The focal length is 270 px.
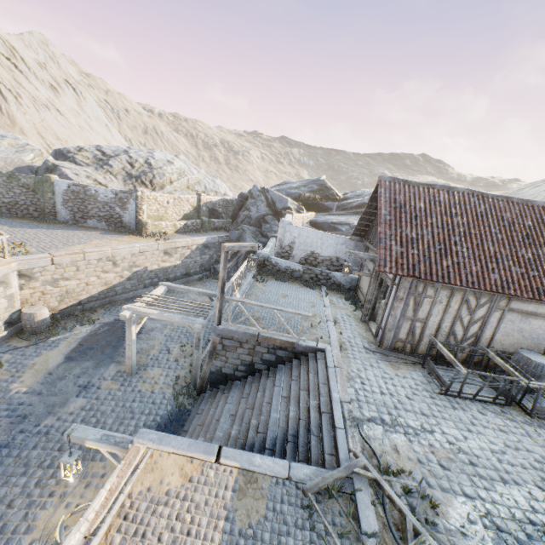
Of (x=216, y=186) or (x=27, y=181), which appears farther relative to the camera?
(x=216, y=186)

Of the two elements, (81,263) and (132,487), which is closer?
(132,487)

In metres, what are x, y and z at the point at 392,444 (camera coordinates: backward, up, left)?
(-6.13, -3.88, -2.71)

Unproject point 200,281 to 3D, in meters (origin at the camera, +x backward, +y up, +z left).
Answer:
(-22.17, -0.73, 5.85)

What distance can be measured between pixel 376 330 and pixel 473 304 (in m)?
3.26

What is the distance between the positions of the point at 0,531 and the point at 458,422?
11.2m

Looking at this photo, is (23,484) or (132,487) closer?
(132,487)

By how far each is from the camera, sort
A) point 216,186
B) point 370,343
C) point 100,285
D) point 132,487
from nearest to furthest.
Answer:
point 132,487, point 370,343, point 100,285, point 216,186

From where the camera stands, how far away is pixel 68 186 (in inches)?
756

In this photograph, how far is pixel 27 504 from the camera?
6.74m

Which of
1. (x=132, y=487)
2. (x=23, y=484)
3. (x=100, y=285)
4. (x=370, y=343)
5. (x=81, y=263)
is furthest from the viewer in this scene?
(x=100, y=285)

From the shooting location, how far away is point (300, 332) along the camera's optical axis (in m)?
9.40

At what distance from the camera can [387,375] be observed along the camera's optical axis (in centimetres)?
854

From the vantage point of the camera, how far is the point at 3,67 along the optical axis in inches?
1811

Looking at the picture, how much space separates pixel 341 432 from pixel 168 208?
68.5ft

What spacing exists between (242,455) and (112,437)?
2.70m

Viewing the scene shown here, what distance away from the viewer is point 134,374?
1140cm

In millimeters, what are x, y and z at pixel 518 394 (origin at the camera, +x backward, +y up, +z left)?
(-7766, -3482, -7001)

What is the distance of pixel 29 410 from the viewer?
9.10 metres

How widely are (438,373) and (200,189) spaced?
2925 centimetres

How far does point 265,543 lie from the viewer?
13.5 feet

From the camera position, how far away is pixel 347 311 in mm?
12844

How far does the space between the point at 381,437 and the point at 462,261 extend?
6398 mm
